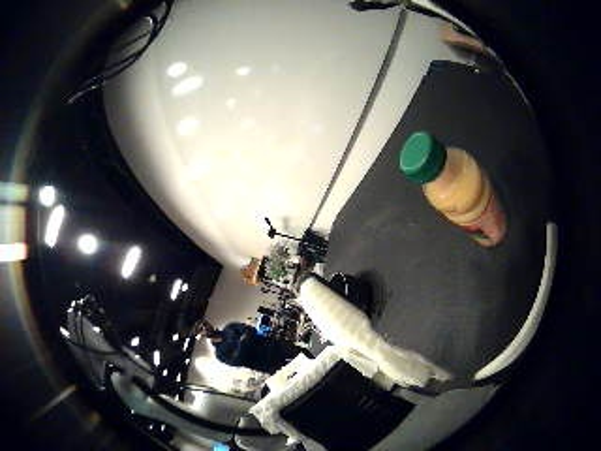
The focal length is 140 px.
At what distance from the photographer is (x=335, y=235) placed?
3.100 feet

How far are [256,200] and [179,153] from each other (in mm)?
854

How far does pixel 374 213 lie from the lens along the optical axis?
1.711 ft

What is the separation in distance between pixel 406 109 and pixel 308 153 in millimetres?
522

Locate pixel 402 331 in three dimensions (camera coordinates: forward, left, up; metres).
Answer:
(0.204, -0.209, -0.221)

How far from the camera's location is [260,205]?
1.297 metres

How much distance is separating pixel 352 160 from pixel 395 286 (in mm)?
631

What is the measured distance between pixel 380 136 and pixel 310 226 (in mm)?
962

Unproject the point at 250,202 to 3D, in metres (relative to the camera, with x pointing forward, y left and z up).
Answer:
(1.285, 0.448, 0.188)

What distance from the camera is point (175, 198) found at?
175.5 cm

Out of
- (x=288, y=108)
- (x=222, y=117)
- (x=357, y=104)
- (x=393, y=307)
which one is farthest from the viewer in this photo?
(x=222, y=117)

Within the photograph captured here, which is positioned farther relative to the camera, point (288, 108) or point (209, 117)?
point (209, 117)

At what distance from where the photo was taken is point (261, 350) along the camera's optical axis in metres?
1.087

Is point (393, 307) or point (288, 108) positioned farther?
point (288, 108)

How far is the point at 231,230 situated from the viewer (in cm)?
202.1

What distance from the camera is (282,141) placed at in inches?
28.62

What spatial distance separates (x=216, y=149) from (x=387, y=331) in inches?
49.60

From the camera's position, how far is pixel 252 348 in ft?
3.469

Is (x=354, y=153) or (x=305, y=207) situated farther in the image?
(x=305, y=207)

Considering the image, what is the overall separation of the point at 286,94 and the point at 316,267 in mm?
1438

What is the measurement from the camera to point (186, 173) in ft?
3.905

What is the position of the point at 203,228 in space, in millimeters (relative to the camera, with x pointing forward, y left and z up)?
(2425, 1808, -110)

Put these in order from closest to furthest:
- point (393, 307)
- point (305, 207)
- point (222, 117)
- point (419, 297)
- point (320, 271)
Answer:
point (419, 297) < point (393, 307) < point (222, 117) < point (305, 207) < point (320, 271)
